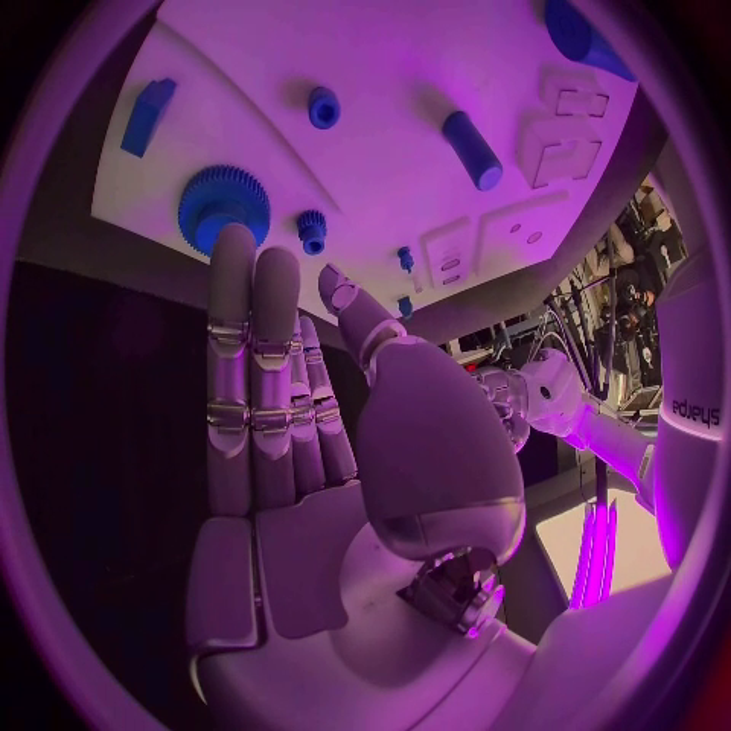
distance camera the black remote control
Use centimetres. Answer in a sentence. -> This image doesn't seem to have a black remote control in it.
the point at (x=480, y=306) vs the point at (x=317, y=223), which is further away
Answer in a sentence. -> Of the point at (x=480, y=306) and the point at (x=317, y=223), the one sitting further away is the point at (x=480, y=306).
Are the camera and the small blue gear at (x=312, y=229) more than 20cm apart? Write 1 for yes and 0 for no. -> 0
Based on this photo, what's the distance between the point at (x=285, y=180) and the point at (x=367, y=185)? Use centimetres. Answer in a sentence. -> A string stretched from the point at (x=285, y=180) to the point at (x=367, y=185) would measure 5.5cm.
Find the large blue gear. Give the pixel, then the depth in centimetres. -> (x=223, y=207), 8.8cm
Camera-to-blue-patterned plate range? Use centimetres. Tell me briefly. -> I can't spot any blue-patterned plate.
